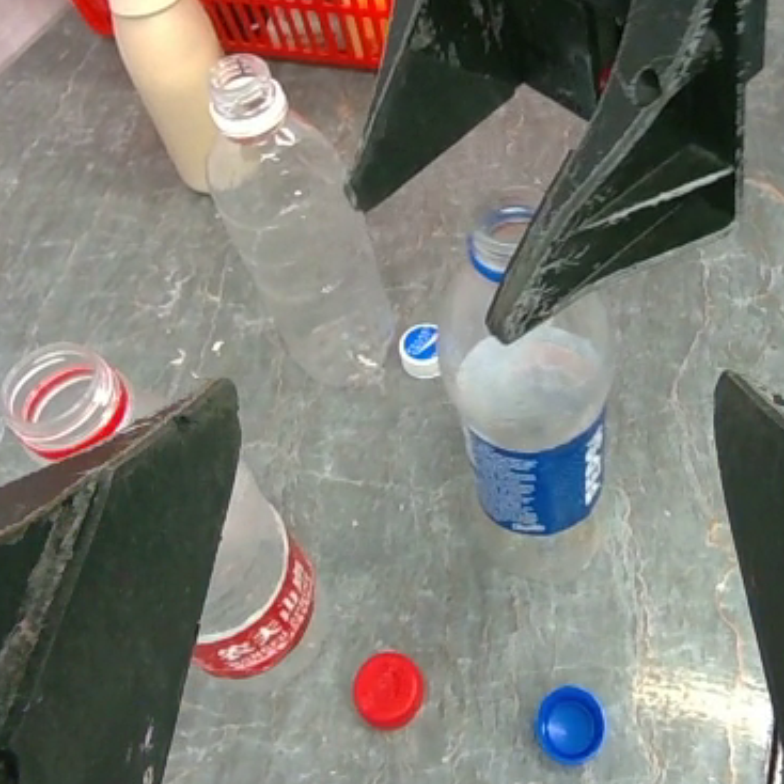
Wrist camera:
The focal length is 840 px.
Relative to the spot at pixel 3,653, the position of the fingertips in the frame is higher.
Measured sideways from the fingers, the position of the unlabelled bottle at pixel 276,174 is 9.0 centimeters to the left.
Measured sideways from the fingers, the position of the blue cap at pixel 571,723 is 3.9 centimeters to the right.
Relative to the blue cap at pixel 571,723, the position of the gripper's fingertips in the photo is higher.
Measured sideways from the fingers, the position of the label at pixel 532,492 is 2.0 centimeters to the right.
